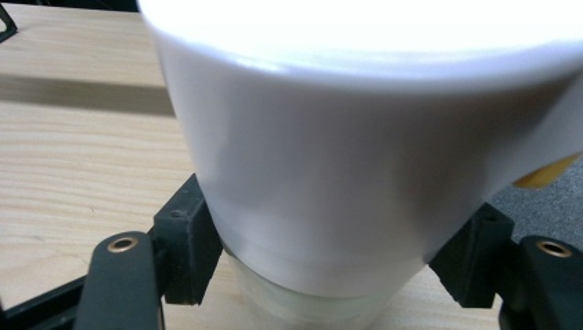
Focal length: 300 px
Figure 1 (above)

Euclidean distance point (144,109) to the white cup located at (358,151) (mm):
280
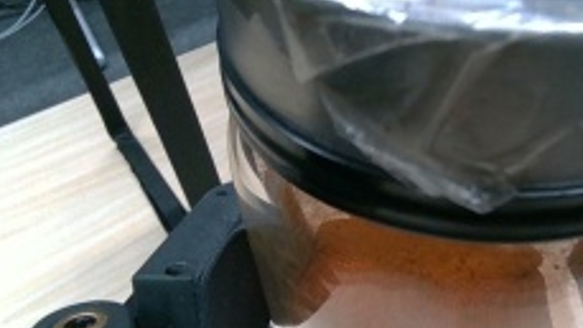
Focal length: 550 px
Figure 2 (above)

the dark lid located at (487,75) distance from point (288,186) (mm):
27
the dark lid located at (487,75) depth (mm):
46
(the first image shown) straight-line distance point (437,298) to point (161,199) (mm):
185
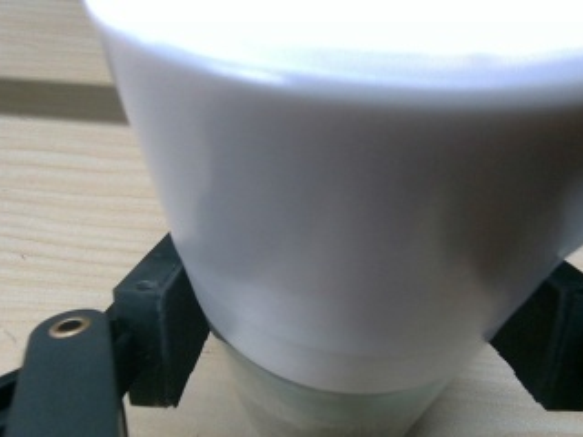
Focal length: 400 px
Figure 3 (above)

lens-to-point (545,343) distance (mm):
71
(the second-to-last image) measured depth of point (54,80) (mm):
1694
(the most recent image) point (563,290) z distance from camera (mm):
68
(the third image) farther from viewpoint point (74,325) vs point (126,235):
point (126,235)
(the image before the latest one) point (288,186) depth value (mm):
64
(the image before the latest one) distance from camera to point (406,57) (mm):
47
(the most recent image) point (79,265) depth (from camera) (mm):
180
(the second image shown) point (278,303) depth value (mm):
84
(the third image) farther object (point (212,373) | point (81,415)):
point (212,373)
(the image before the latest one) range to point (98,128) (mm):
430
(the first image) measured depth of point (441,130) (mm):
39
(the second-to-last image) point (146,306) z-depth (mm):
74
